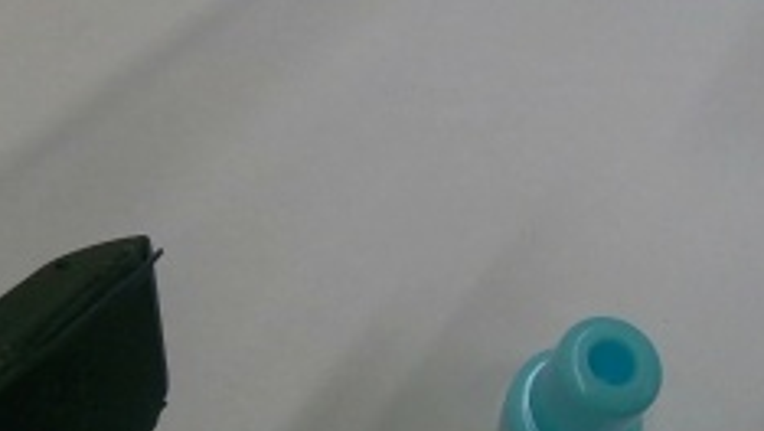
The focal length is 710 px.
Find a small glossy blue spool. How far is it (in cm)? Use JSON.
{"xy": [586, 390], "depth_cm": 11.4}
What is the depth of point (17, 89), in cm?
18.3
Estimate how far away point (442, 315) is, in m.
0.159
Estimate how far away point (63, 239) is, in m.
0.160
